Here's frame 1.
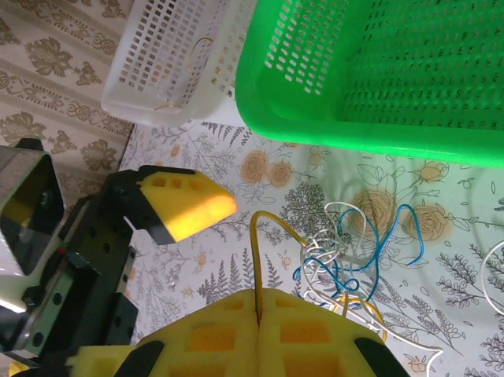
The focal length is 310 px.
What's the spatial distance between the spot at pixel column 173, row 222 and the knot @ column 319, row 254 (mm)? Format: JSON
{"value_mm": 132}
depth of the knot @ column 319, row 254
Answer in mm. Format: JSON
{"value_mm": 272}
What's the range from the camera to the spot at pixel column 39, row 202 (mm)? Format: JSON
{"value_mm": 137}
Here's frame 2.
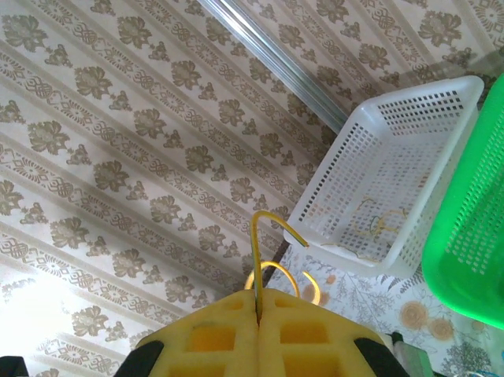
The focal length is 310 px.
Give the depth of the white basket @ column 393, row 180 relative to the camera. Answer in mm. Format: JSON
{"value_mm": 599}
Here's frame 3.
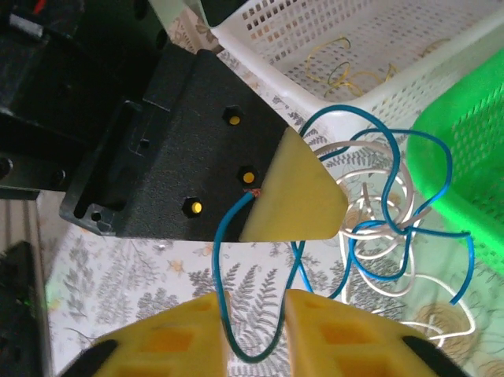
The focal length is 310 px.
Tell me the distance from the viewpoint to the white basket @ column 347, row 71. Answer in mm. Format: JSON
{"value_mm": 398}
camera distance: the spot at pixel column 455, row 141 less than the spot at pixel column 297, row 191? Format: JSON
{"value": false}
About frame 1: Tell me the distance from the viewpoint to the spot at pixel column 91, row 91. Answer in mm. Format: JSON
{"value_mm": 603}
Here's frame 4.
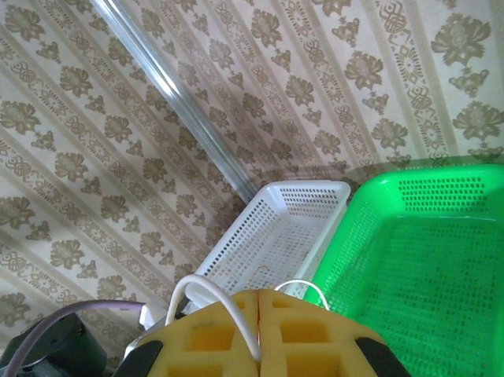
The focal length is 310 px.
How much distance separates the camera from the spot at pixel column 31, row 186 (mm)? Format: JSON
{"value_mm": 637}
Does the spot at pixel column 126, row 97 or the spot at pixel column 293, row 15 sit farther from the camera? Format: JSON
{"value": "spot at pixel column 126, row 97"}
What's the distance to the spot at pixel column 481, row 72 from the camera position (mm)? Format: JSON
{"value_mm": 425}
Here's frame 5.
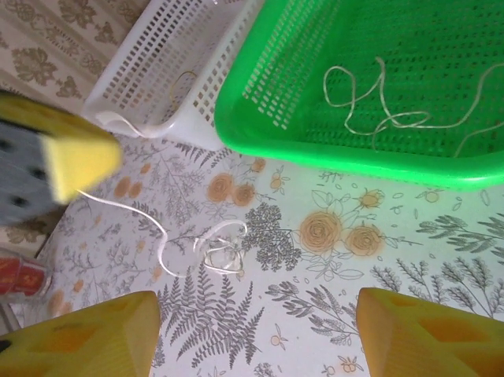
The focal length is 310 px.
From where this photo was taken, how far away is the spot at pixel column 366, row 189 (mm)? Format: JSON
{"value_mm": 280}
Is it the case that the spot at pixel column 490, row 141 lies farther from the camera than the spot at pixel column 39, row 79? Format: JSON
{"value": false}
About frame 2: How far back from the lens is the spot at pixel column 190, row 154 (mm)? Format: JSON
{"value_mm": 718}
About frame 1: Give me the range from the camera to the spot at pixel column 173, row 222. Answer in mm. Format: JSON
{"value_mm": 217}
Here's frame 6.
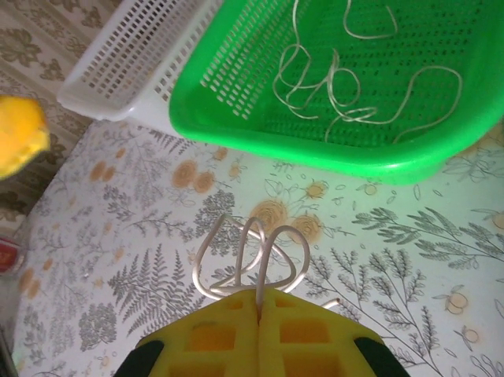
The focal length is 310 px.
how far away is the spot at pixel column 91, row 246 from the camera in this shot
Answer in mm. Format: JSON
{"value_mm": 429}
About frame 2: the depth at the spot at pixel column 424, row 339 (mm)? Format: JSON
{"value_mm": 403}
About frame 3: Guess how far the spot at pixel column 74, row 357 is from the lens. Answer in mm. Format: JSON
{"value_mm": 297}
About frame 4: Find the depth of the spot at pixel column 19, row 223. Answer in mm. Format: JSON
{"value_mm": 622}
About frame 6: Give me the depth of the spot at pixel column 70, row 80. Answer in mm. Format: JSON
{"value_mm": 474}
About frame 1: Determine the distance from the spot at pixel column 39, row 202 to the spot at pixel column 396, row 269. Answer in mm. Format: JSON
{"value_mm": 229}
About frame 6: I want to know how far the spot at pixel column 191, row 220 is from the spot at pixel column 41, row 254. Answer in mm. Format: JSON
{"value_mm": 316}
